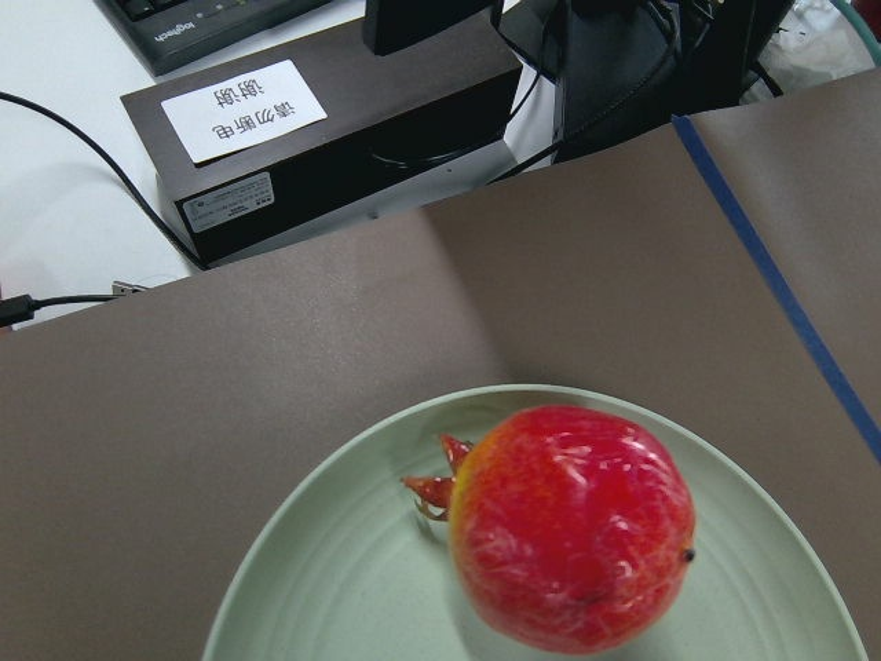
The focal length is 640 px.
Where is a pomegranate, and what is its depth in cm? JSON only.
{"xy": [567, 508], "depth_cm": 18.5}
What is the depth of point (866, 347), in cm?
30.6
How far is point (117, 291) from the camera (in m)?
0.370
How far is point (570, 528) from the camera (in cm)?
18.3
